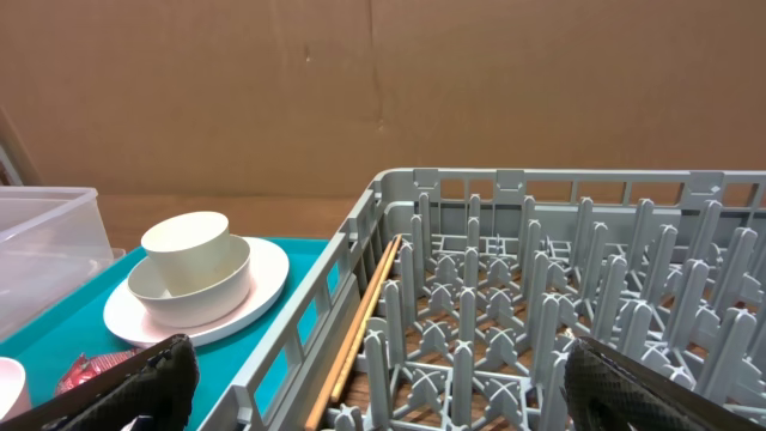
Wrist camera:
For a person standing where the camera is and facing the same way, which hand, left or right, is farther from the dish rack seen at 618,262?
left
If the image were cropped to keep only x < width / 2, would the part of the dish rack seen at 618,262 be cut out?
yes
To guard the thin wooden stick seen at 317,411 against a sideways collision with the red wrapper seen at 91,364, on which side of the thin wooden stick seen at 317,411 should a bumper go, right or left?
left
